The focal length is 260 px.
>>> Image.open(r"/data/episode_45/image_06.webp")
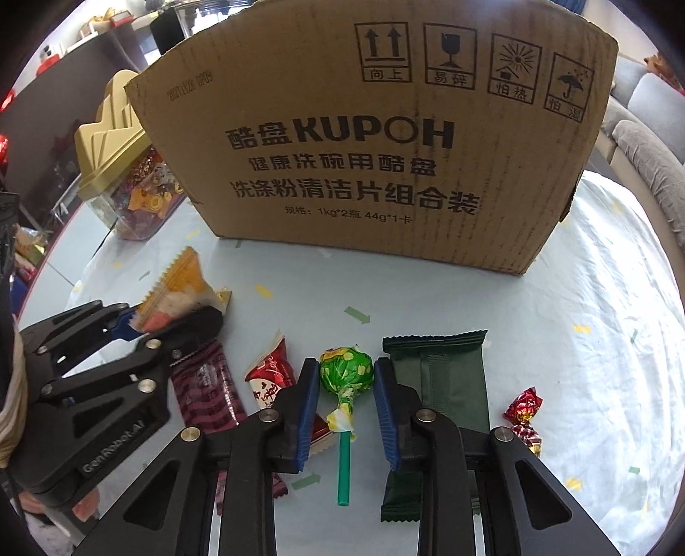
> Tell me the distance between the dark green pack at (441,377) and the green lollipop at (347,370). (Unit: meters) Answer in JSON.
{"estimate_m": 0.043}
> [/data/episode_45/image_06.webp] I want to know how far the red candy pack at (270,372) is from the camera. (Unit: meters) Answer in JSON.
{"estimate_m": 0.117}
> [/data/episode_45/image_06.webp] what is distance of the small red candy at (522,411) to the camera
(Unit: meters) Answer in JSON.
{"estimate_m": 0.093}
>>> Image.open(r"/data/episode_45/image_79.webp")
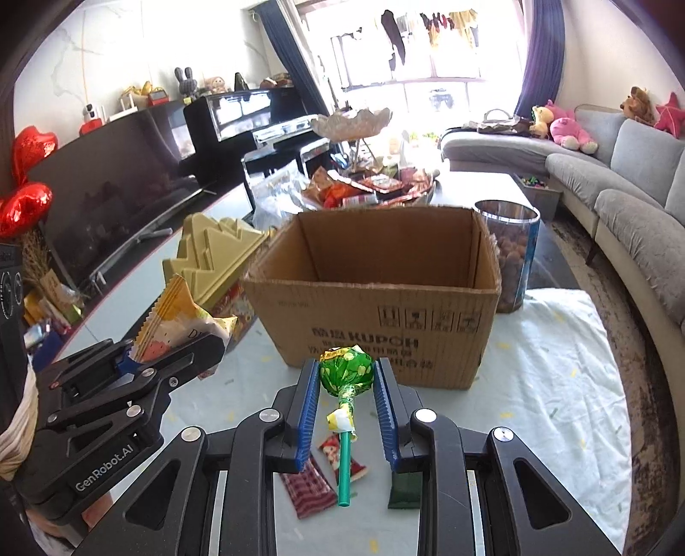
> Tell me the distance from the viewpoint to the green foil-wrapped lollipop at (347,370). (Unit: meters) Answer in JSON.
{"estimate_m": 0.111}
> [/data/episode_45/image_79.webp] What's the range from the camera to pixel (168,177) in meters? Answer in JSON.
{"estimate_m": 1.318}
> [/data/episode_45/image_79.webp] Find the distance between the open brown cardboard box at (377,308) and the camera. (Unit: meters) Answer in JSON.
{"estimate_m": 0.206}
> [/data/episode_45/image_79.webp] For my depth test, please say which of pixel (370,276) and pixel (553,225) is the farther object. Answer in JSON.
{"estimate": "pixel (553,225)"}
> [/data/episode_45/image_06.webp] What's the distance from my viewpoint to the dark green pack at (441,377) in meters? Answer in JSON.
{"estimate_m": 0.111}
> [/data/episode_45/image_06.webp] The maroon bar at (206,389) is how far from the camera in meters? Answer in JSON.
{"estimate_m": 0.126}
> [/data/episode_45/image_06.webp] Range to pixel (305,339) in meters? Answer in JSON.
{"estimate_m": 0.142}
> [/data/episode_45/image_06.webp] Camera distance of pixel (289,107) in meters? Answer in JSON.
{"estimate_m": 0.084}
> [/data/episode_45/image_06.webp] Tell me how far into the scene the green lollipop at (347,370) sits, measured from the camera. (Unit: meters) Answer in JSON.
{"estimate_m": 0.110}
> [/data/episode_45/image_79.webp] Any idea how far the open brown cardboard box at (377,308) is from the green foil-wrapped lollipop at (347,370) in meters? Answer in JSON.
{"estimate_m": 0.100}
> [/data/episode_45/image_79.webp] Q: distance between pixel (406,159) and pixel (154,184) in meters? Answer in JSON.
{"estimate_m": 1.502}
